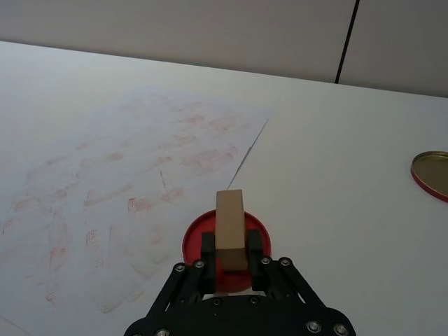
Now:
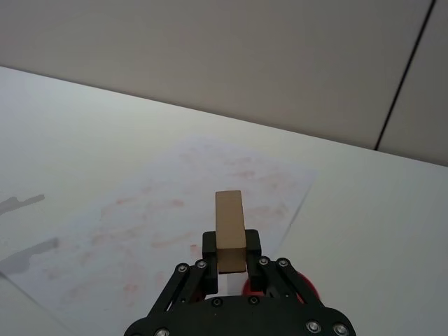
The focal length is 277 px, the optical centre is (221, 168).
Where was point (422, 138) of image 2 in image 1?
[382, 63]
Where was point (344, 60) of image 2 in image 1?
out of view
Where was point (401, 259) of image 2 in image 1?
[358, 189]
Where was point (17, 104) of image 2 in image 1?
out of view
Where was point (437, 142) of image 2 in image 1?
[397, 66]
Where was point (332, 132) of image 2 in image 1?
[288, 68]
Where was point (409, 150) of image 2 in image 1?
[369, 79]
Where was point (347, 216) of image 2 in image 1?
[302, 152]
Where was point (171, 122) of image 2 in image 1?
[112, 74]
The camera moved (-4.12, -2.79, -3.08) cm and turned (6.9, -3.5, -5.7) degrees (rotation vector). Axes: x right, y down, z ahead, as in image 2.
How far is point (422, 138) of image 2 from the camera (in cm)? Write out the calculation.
In image 1: (382, 63)
Lens distortion: small
Corrected for the turn = (382, 63) rotated by (-6.9, 3.5, 5.7) degrees = (408, 113)
Disparity in y = 113 - 138 = -25 px
Pixels from centre = 113 - 168 = -55 px
Depth = (focal length * move down - pixels from centre * move ahead) / disparity = (277 * (-2.79) - (-55) * (-3.08)) / (-25) = (-772.83 - 169.4) / (-25) = -942.23 / (-25) = 37.7 cm
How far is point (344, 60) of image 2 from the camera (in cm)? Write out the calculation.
In image 1: out of view, so can't triangulate
Depth by eye: about 36.5 cm
